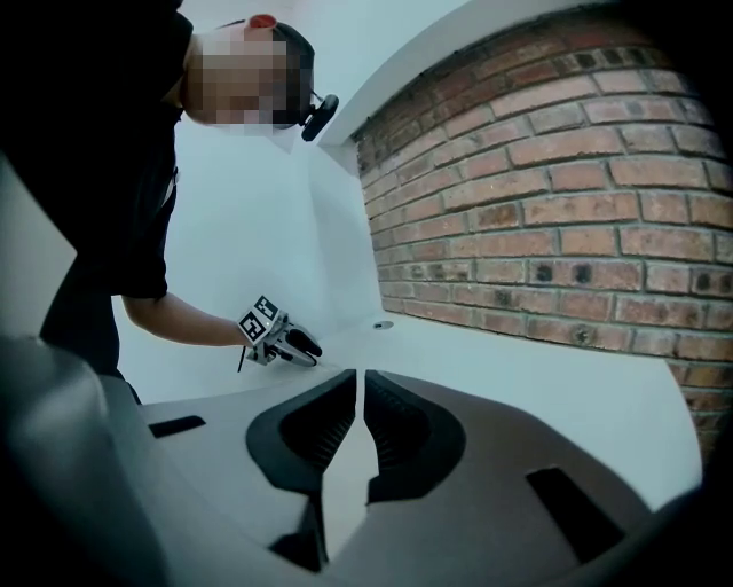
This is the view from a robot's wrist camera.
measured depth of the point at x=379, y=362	362 mm
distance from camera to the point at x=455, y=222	375 mm
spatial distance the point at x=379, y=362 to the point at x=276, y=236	533 mm
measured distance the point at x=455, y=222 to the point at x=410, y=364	340 mm
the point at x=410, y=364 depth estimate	337 mm
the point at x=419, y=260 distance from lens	489 mm
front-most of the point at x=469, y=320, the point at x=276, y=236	the point at x=469, y=320
